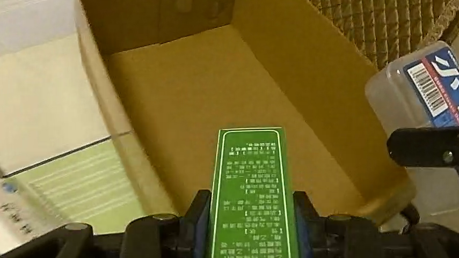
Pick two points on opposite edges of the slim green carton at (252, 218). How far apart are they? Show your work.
Actual span ≈ 2.6 cm
Edge pixels: (210, 218), (295, 218)
Span in the image = 295 - 210 = 85 px
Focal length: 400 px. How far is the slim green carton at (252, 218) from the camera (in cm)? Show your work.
Distance = focal length · actual span / span in the image = 400 · 2.6 / 85 = 12.2 cm
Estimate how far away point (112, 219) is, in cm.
34.5
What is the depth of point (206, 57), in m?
0.502
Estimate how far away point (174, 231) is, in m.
0.108
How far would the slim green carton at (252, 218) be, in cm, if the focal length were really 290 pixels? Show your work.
Distance = focal length · actual span / span in the image = 290 · 2.6 / 85 = 8.9 cm
